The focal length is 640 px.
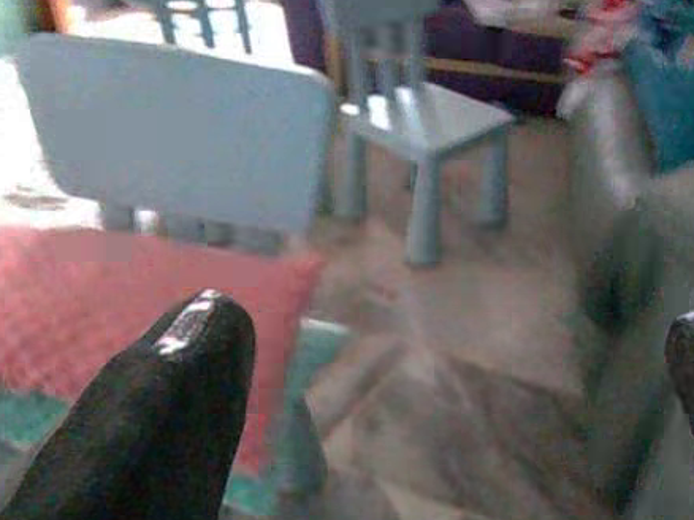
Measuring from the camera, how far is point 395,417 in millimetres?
1106

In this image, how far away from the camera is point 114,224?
2.646 feet

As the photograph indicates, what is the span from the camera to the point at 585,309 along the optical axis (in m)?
0.953

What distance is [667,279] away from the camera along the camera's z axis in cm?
71.1

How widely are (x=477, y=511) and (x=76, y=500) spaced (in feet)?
3.236

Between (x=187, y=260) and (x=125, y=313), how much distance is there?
9.6 cm

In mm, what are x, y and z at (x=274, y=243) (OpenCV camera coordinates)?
(-82, -18, 760)

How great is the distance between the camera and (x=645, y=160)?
0.898 meters

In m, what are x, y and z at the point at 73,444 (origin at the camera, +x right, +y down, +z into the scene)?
(-0.027, 0.018, 0.065)

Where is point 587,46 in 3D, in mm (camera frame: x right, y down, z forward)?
(504, -448, 1326)

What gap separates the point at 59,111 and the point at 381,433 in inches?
26.48

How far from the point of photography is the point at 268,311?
2.166 ft

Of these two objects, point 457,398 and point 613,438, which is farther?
point 457,398

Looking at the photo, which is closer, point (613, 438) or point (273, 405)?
point (273, 405)

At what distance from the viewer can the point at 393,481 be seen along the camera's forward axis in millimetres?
1000

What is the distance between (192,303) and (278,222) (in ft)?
2.116

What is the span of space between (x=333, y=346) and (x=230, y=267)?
15.3cm

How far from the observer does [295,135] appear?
2.239ft

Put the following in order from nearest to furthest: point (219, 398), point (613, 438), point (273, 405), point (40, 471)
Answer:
point (40, 471) < point (219, 398) < point (273, 405) < point (613, 438)

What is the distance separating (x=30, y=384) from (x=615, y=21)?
1234mm

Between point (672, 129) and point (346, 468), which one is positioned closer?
point (672, 129)

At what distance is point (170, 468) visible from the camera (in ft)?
0.238

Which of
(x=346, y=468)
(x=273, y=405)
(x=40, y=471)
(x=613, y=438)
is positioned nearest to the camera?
(x=40, y=471)
